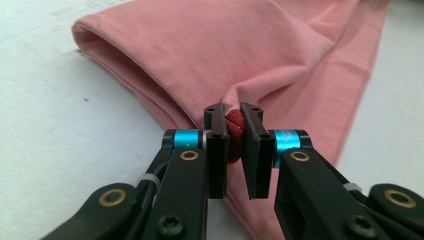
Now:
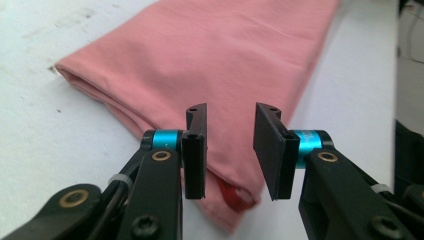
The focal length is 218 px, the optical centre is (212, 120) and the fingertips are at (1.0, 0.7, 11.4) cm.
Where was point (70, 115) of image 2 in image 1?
[99, 106]
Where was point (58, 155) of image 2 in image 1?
[82, 152]
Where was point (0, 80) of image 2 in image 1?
[24, 58]
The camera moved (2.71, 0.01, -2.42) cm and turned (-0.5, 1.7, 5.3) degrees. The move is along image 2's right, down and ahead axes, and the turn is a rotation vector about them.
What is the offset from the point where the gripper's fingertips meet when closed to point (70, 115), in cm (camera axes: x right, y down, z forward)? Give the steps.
Match in image 1: (99, 106)
Lens distortion: small
Corrected for the turn = (99, 106) rotated by (0.5, -1.7, -5.3) degrees = (90, 115)
Shift in x = 90 - 70 = 20 px
Pixels from centre = 90 - 212 = -122 px
Depth = (focal length * move right - pixels from centre * move ahead) / shift = (218 * 2.71 - (-122) * (-2.42)) / 20 = (590.78 - 295.24) / 20 = 295.54 / 20 = 14.8 cm
Right of the camera = (x - centre x) * depth / focal length = (70 - 212) * 14.8 / 218 = -9.6 cm
Down from the camera = (y - centre y) * depth / focal length = (115 - 120) * 14.8 / 218 = -0.3 cm
From the fingertips = (right, down, depth) - fingertips = (-9.6, -0.3, 14.8) - (1.0, 0.7, 11.4) = (-10.6, -1.0, 3.4) cm
Would the fingertips close on that exact spot? no
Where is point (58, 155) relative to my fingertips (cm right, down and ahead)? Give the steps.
Match in image 1: (82, 152)
Lens distortion: small
Corrected for the turn = (82, 152) rotated by (0.5, -1.7, -5.3) degrees = (77, 163)
Shift in x = 77 - 58 = 19 px
Pixels from centre = 77 - 212 = -135 px
Depth = (focal length * move right - pixels from centre * move ahead) / shift = (218 * 2.71 - (-135) * (-2.42)) / 19 = (590.78 - 326.7) / 19 = 264.08 / 19 = 13.9 cm
Right of the camera = (x - centre x) * depth / focal length = (58 - 212) * 13.9 / 218 = -9.8 cm
Down from the camera = (y - centre y) * depth / focal length = (155 - 120) * 13.9 / 218 = 2.2 cm
From the fingertips = (right, down, depth) - fingertips = (-9.8, 2.2, 13.9) - (1.0, 0.7, 11.4) = (-10.8, 1.5, 2.5) cm
Would the fingertips close on that exact spot? no
